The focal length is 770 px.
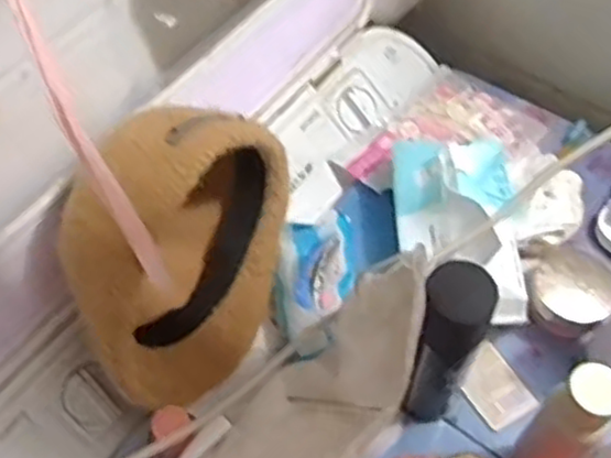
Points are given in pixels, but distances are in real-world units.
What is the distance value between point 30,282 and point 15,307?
0.077ft

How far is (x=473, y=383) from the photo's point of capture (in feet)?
2.306

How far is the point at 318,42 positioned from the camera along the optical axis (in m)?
0.823

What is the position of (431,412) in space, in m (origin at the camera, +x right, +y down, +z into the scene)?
(0.110, 0.161, 0.683)

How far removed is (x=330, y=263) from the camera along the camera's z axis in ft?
2.316

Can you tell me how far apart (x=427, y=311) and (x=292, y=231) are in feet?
0.845

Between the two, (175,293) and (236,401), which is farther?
(175,293)

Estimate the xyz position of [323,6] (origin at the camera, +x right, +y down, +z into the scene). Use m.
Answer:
(0.018, -0.236, 0.809)

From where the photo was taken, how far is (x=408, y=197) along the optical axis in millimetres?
723

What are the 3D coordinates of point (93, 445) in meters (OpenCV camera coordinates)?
(-0.188, 0.191, 0.674)

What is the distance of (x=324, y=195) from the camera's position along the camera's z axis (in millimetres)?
826

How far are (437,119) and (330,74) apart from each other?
0.127m

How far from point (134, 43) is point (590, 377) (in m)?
0.446

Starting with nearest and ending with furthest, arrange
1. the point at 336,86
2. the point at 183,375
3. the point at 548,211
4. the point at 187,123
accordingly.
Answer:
the point at 187,123, the point at 183,375, the point at 548,211, the point at 336,86

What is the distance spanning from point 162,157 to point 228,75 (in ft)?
0.693

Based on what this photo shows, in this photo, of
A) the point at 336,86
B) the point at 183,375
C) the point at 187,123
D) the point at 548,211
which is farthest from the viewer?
the point at 336,86

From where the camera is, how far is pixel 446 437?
2.215 feet

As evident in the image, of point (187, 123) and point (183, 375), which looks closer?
point (187, 123)

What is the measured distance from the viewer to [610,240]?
768mm

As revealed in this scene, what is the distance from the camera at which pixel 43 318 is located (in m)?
0.638

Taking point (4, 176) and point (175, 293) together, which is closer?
point (4, 176)

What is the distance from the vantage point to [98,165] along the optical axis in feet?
1.575

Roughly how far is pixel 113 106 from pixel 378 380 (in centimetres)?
33.9
